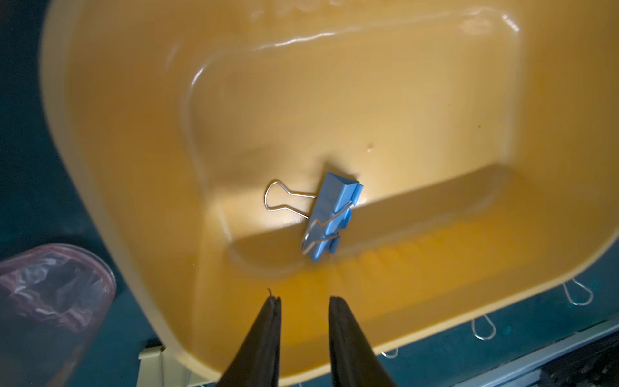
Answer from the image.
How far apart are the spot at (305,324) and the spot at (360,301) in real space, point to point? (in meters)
0.034 meters

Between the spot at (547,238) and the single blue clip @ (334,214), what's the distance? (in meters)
0.127 meters

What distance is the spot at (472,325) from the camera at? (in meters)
0.224 meters

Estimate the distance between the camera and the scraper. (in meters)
no scraper in view

